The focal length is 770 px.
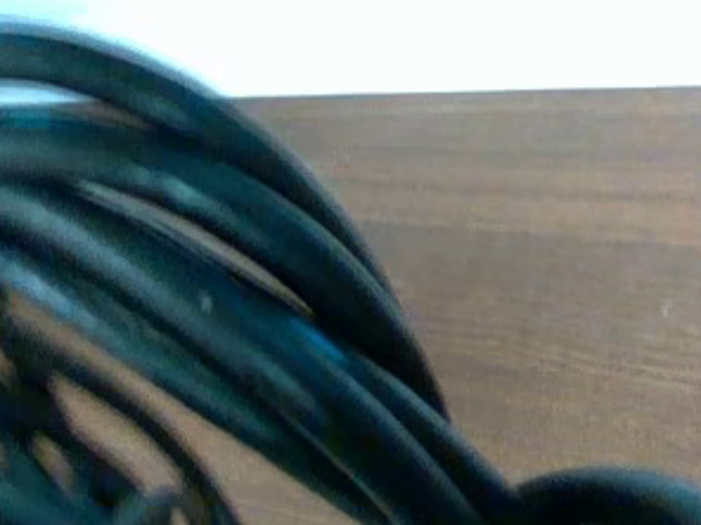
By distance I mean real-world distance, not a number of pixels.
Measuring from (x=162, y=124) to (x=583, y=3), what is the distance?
21.00 inches

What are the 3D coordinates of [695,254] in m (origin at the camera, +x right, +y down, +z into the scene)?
(0.216, -0.005, 0.484)

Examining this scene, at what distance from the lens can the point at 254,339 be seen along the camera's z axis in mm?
85

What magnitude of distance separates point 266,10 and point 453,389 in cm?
39.2

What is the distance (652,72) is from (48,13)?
1.999 feet

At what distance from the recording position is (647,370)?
0.45m

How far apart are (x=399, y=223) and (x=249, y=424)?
52.2cm

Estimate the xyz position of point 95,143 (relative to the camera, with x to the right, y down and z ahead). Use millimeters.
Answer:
(-28, -13, 86)

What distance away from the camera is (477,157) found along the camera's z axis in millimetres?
614

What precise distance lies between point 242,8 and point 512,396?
435mm

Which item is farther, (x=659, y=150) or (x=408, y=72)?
(x=408, y=72)

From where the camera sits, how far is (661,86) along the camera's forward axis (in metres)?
0.58

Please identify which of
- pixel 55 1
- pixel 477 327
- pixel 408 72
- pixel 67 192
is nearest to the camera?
pixel 67 192

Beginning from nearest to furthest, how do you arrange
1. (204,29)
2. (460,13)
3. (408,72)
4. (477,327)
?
(477,327) < (460,13) < (408,72) < (204,29)

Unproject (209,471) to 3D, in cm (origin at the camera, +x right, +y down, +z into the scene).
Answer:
(-9.8, 14.6, 52.4)

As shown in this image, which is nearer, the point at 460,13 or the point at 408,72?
the point at 460,13

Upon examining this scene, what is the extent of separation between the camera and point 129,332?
88 millimetres

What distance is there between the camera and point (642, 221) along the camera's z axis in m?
0.52

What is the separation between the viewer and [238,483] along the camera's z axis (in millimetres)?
511

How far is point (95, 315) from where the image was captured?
8.9cm

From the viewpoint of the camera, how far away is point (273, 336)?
86 millimetres

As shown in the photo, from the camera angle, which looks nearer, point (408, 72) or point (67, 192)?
point (67, 192)
